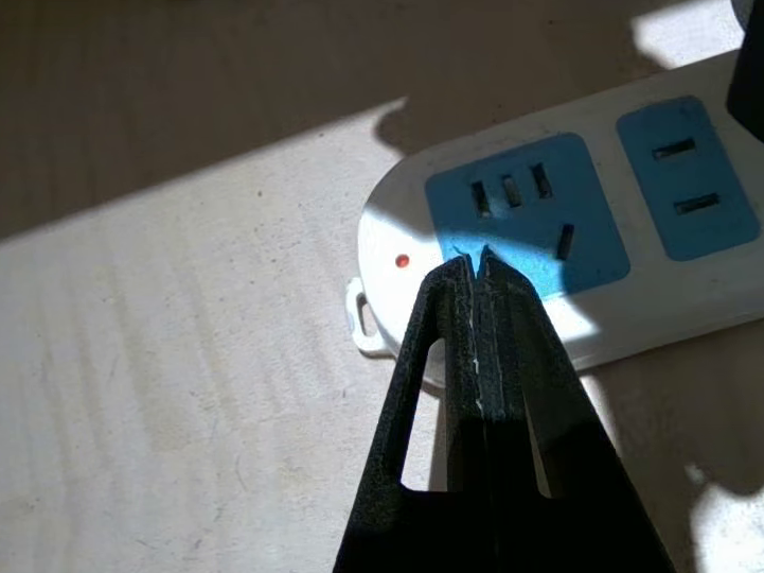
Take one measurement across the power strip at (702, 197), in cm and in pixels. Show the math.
True span ≈ 5.4 cm
Edge pixels: (668, 71), (738, 324)
Span in the image = √((738 - 668)² + (324 - 71)²) = 263 px
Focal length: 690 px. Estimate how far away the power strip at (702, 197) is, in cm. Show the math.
Depth = focal length · true span / span in the image = 690 · 5.4 / 263 = 14.2 cm
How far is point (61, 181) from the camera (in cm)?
21.1
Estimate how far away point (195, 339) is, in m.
0.182
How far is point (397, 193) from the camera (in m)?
0.146
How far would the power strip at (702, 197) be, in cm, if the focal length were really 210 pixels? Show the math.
Depth = focal length · true span / span in the image = 210 · 5.4 / 263 = 4.3 cm
